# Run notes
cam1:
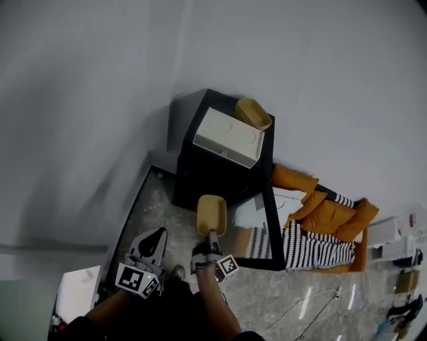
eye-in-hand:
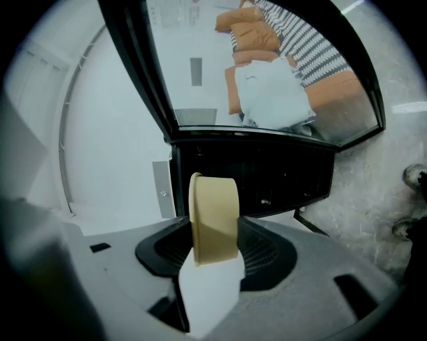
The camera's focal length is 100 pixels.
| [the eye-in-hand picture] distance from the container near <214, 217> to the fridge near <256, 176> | 62.6 centimeters |
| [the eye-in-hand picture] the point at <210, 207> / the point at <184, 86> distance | 22.0 centimeters |
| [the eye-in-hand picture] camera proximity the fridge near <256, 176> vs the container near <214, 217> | the container |
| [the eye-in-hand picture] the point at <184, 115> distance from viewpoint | 24.0 centimeters |
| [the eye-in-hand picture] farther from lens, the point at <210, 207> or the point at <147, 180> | the point at <147, 180> |
